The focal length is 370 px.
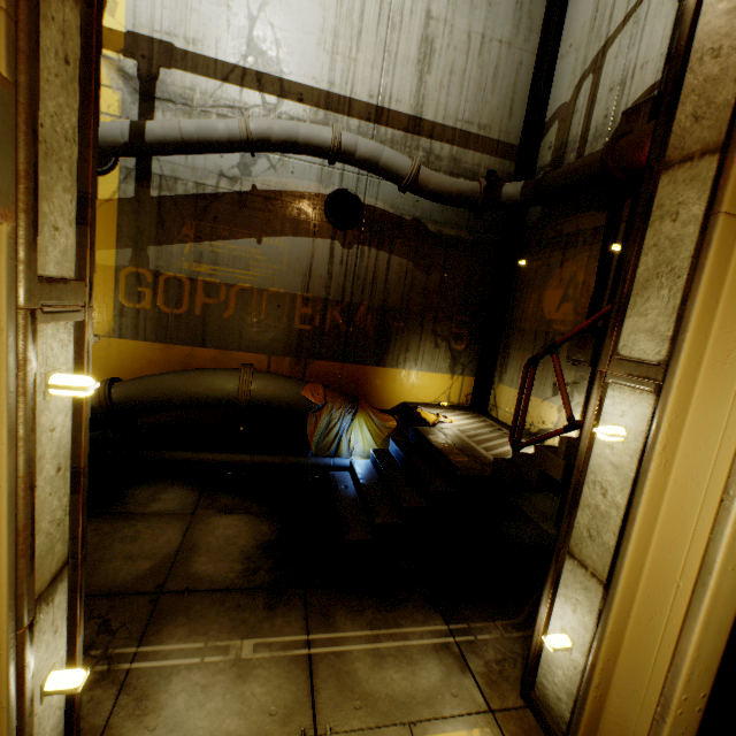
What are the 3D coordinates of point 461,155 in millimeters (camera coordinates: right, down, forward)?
(2091, -4734, 8211)

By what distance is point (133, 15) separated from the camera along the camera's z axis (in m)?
6.50

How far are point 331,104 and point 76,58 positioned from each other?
6.91 meters

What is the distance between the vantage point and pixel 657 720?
2.05 metres

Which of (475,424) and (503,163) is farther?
(503,163)

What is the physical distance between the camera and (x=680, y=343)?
2.14 meters

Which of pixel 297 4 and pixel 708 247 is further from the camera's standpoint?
pixel 297 4

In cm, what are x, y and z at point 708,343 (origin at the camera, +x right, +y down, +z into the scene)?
(199, -14, 215)

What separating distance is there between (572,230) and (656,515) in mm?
6106

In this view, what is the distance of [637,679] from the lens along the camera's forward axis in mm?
2342

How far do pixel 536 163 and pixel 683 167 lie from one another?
6.67 m

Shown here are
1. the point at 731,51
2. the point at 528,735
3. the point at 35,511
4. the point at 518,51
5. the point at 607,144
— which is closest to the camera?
the point at 35,511

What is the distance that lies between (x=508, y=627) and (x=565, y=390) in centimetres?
272

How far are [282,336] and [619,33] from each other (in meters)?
8.16

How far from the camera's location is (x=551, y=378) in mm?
7004

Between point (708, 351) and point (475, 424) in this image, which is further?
point (475, 424)

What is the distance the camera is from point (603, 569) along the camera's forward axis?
272 cm

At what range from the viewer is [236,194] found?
7.36 metres

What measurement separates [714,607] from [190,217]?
862 centimetres

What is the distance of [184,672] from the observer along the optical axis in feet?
10.2

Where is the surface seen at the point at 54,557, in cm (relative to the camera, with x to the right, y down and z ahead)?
(-173, 105, 204)

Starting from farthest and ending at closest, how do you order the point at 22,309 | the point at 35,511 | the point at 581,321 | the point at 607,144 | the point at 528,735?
1. the point at 581,321
2. the point at 607,144
3. the point at 528,735
4. the point at 35,511
5. the point at 22,309

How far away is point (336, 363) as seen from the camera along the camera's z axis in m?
8.42
